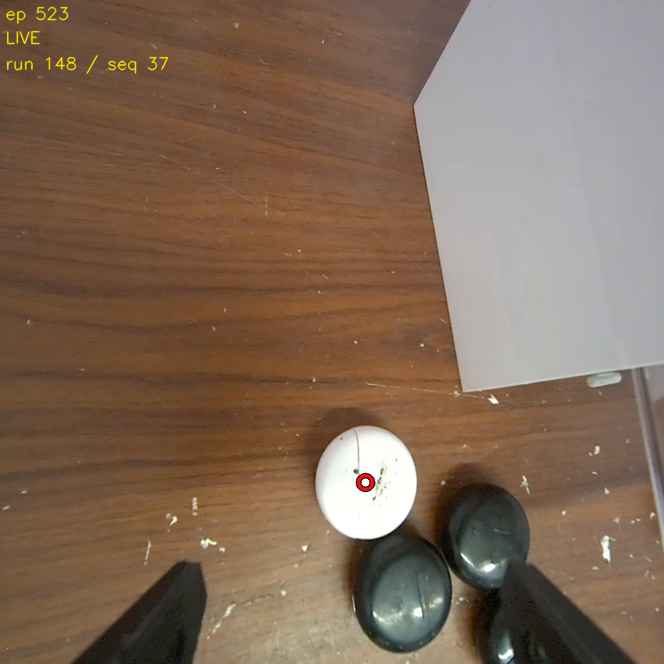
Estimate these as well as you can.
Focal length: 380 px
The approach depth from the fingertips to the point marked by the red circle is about 7 cm.
